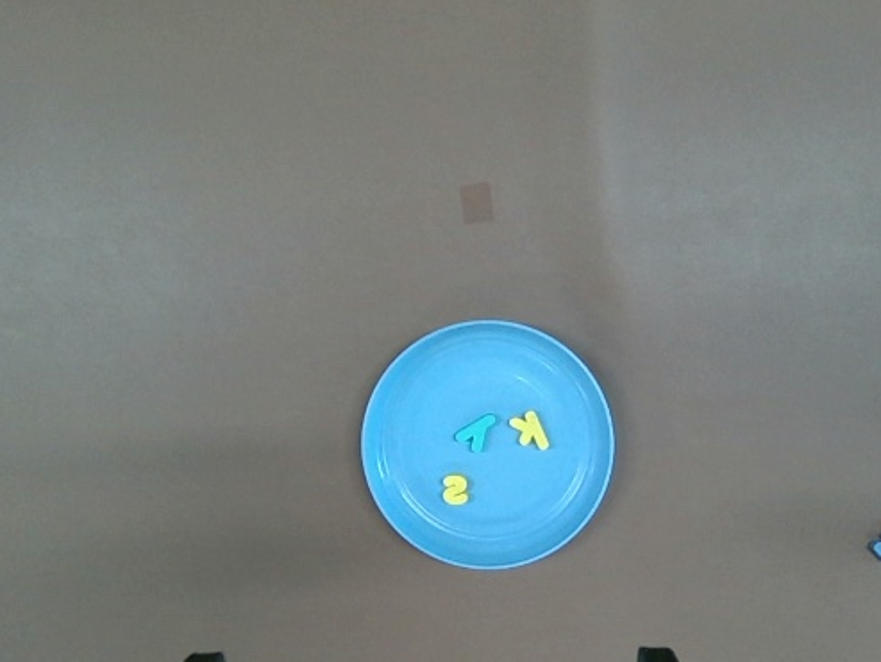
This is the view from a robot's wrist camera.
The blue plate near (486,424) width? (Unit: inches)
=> 7.8 inches
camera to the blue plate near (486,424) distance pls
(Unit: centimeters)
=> 55.6 centimeters
